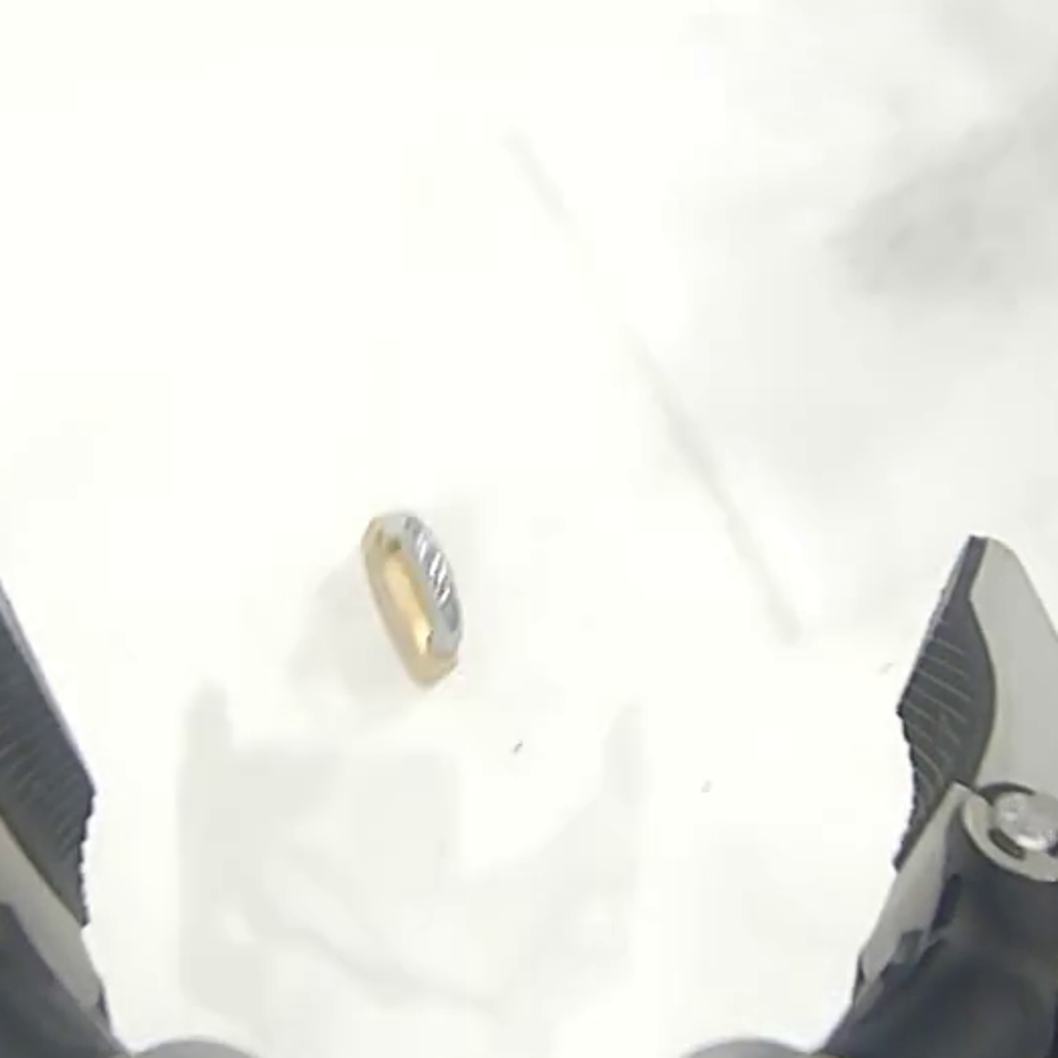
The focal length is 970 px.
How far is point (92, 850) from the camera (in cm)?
25.6
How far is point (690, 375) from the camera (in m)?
0.326
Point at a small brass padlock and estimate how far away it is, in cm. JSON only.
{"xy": [410, 592], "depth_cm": 27.0}
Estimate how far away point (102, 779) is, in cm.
26.2
